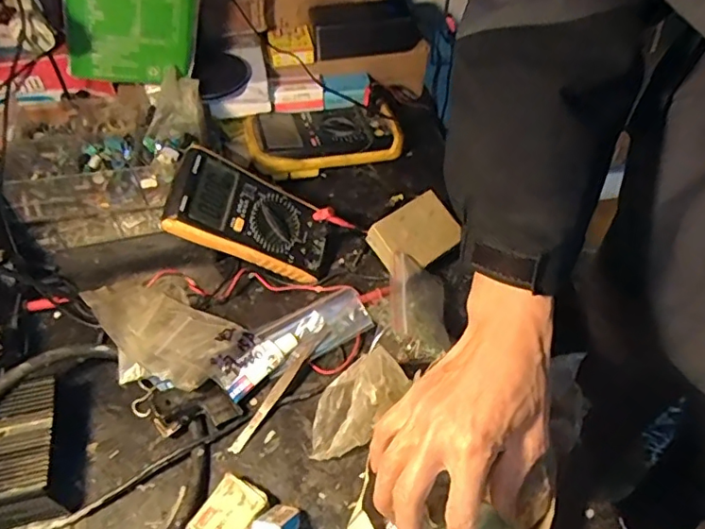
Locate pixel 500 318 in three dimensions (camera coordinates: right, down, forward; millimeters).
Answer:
(102, 38, 389)

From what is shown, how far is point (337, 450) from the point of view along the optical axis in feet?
1.545

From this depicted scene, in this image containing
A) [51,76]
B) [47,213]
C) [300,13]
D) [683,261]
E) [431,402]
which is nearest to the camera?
[431,402]

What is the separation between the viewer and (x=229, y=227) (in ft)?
1.762

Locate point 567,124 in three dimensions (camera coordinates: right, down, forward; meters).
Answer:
(0.138, -0.090, 0.361)

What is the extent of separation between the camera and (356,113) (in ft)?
2.353

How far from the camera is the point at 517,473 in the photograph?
0.389 metres

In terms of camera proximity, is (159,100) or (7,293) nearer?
(7,293)

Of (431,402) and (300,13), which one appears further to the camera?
(300,13)

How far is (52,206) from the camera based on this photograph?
58.4cm

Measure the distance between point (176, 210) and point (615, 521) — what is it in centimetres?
45.5

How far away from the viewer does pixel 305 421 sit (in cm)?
50.5

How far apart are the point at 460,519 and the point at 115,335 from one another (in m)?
0.321

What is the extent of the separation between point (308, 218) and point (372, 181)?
0.140 m

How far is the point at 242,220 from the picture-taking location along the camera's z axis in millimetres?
547

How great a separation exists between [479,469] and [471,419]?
0.030m

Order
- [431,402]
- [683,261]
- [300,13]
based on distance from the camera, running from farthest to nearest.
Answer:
[300,13], [683,261], [431,402]

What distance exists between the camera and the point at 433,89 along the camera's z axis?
818mm

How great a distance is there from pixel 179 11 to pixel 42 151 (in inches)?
8.25

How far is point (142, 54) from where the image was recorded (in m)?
0.599

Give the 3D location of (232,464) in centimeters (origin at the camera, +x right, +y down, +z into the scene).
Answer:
(-10.4, 17.2, 48.6)

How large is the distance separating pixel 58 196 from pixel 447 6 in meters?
0.609

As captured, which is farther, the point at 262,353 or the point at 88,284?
the point at 88,284
